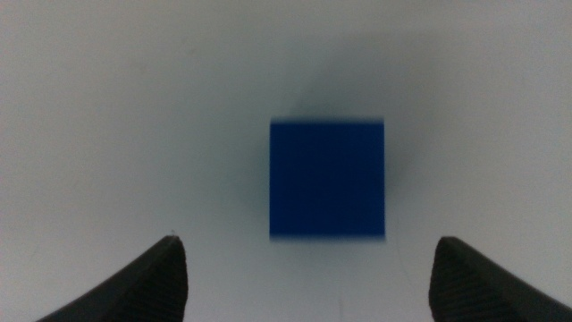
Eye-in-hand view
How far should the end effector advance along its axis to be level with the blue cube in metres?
Still 0.058 m.

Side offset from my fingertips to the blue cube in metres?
Probably 0.010 m to the right.

